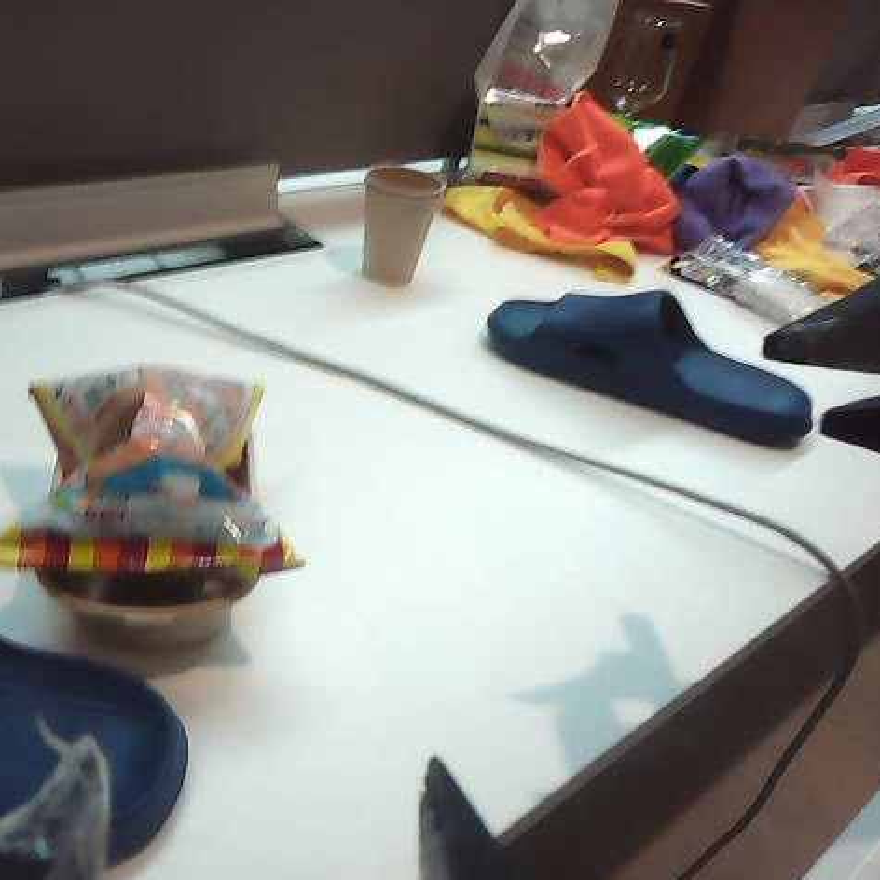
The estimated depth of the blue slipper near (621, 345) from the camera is 70.9 cm.
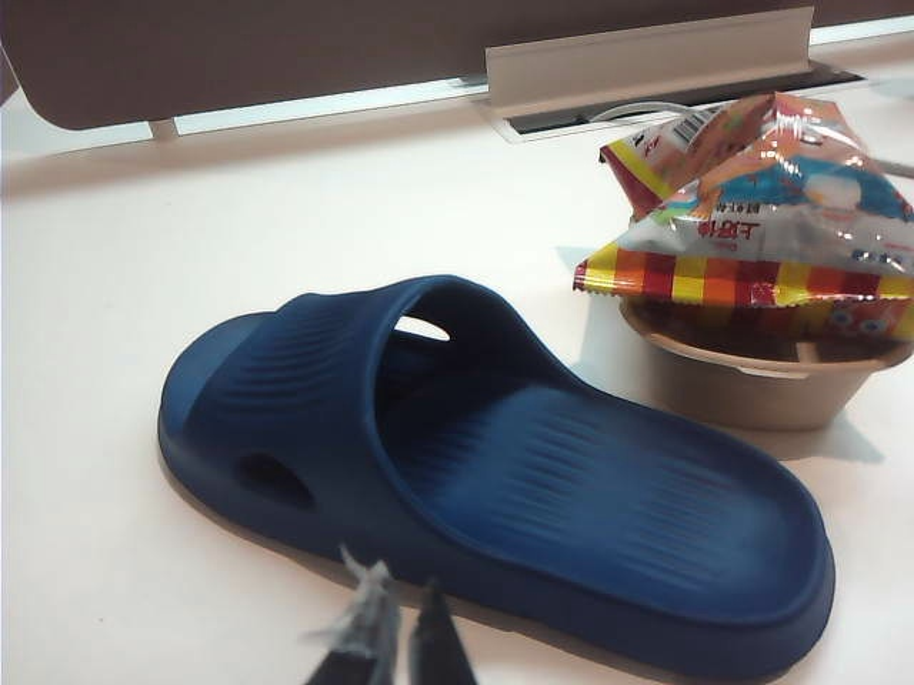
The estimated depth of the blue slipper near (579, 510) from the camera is 22.4 cm.
